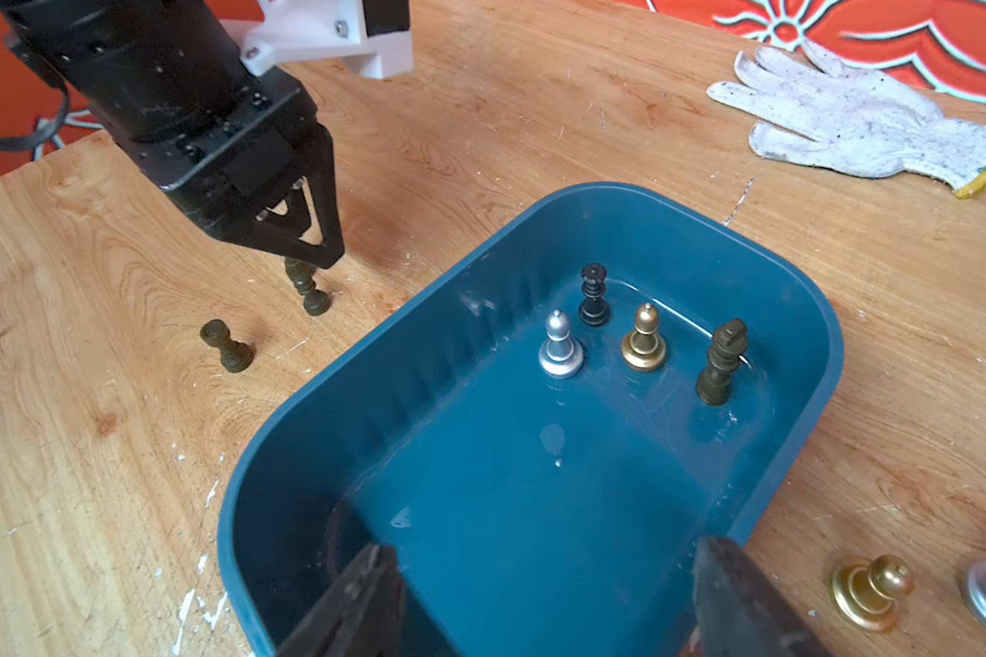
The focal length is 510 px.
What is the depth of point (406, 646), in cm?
21.0
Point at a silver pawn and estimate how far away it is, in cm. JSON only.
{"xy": [560, 355], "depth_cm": 28.2}
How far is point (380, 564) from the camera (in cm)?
8.5
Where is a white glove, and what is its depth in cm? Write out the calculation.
Location: (876, 132)
Edges: (739, 78), (985, 184)
Size in pixels = √((985 - 739)² + (184 - 78)²) = 268 px
Actual size ≈ 20.3 cm
Depth = focal length × actual size / size in pixels = 510 × 20.3 / 268 = 38.6 cm
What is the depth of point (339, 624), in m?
0.07
